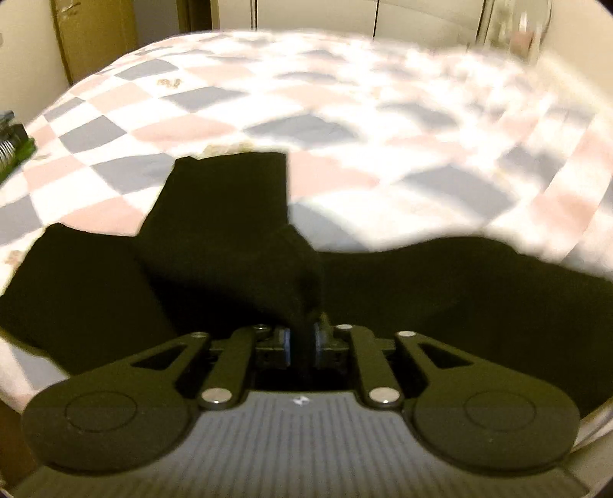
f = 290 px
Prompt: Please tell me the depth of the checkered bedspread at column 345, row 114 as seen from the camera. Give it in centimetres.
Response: Somewhere near 44.1 cm.

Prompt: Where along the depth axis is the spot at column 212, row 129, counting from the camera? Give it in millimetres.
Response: Close to 401 mm.

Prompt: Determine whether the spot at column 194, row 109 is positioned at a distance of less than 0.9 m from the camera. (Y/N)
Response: Y

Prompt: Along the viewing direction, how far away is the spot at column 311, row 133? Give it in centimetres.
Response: Approximately 39.9 cm.

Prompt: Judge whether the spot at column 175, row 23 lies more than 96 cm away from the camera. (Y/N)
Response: Y

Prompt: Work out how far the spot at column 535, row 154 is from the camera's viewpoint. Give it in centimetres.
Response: Depth: 41.7 cm.

